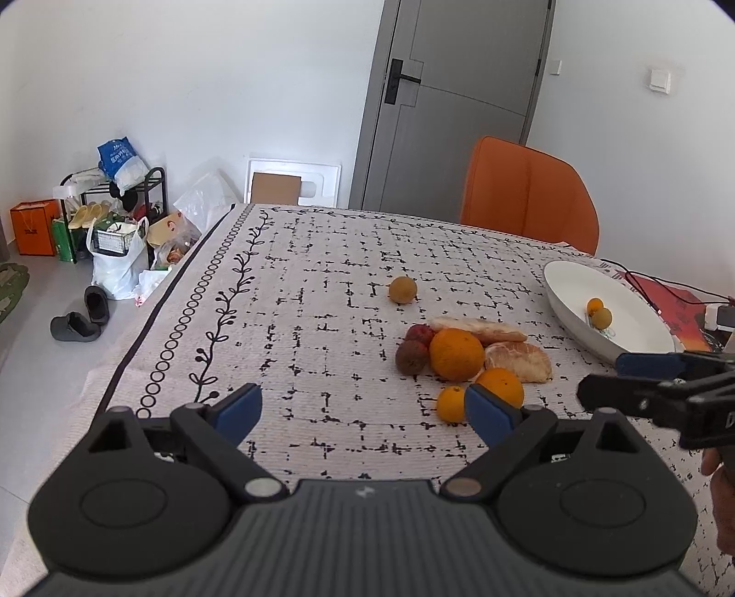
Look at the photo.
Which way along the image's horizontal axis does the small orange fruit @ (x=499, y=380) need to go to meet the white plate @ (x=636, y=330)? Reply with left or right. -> right
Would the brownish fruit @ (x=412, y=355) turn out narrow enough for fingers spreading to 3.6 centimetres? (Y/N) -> Y
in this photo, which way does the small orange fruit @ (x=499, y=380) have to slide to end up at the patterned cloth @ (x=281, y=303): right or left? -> left
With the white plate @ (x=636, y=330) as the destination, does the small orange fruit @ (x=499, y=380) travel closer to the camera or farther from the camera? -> farther
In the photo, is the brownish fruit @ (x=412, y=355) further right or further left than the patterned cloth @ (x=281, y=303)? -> right
